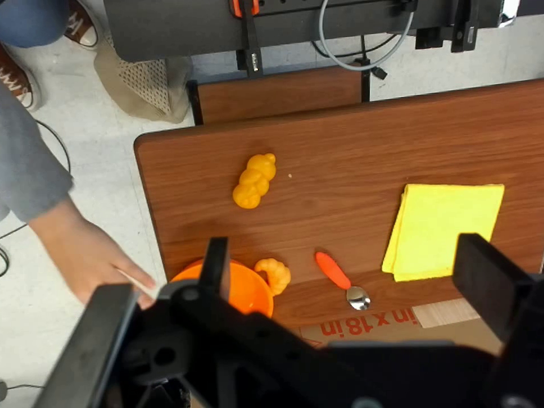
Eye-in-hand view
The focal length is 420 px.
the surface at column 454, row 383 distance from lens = 85mm
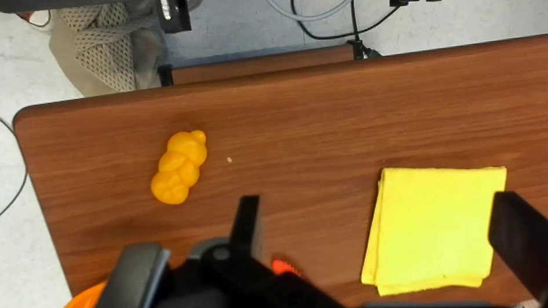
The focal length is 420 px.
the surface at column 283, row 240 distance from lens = 499mm
